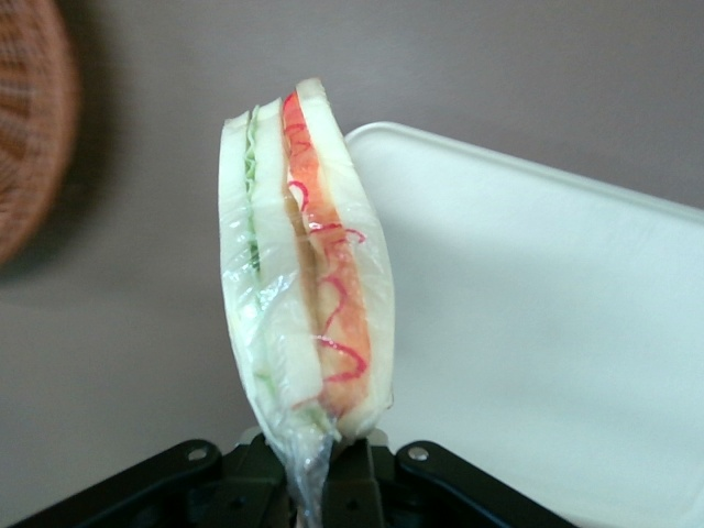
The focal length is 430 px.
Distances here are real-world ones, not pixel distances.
the spot at (279, 424) to the spot at (308, 75) dist - 244 millimetres
range to the spot at (683, 73) - 272 millimetres
nearer of the spot at (75, 77) and the spot at (279, 424) - the spot at (279, 424)
the spot at (574, 424) to the spot at (244, 271) dist - 328 millimetres
